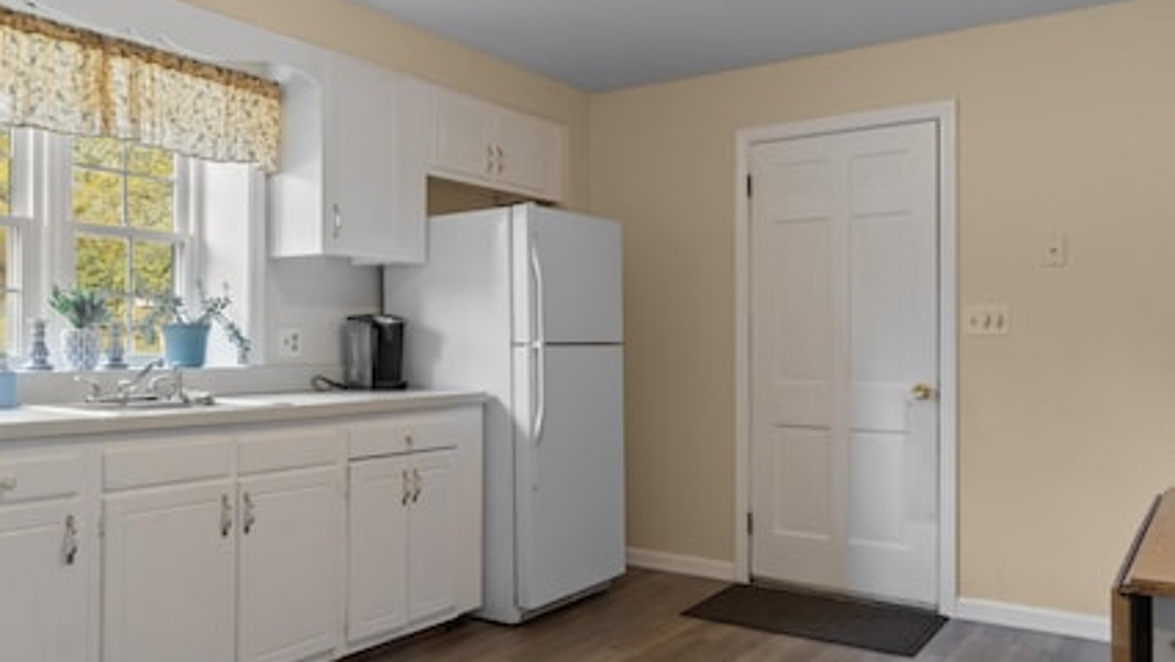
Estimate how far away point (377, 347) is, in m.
3.998
